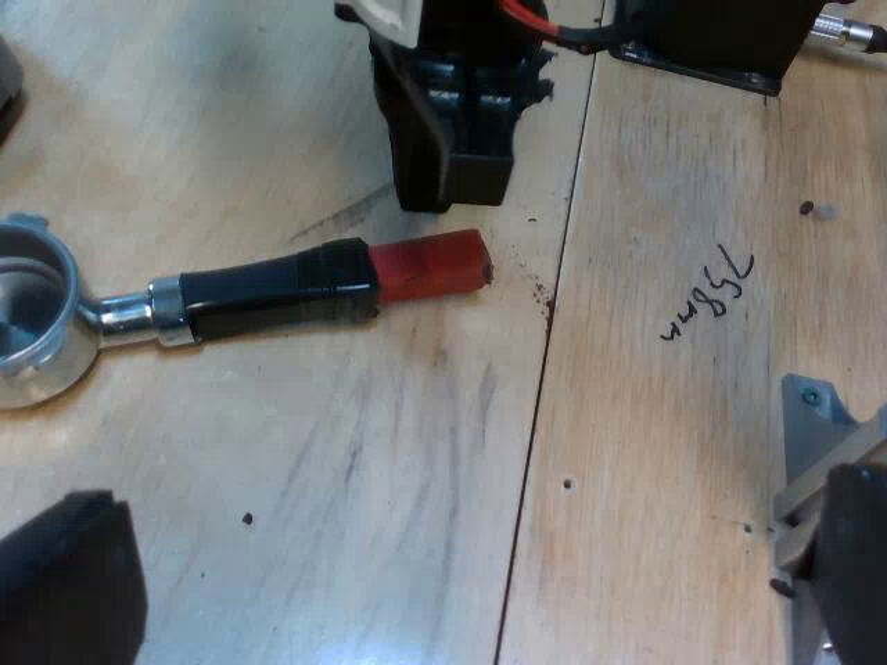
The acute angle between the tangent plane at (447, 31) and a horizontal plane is 60°.
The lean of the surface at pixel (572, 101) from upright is 90°.
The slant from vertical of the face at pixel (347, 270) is 86°.
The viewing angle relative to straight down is 34°.
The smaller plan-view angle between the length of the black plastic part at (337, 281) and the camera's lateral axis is 12°.
